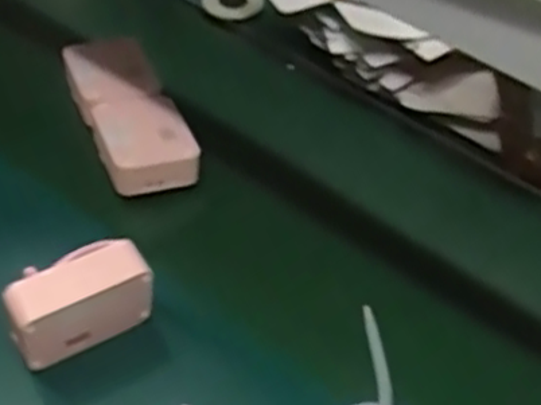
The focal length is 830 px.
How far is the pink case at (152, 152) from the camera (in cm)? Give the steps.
Edge pixels: (95, 144), (199, 145)
Physical span ≈ 12.2 cm
Apparent span = sqrt((199 - 95)^2 + (145 - 144)^2) = 104 px
Distance from the camera = focal length * physical span / apparent span = 830 * 12.2 / 104 = 97.4 cm
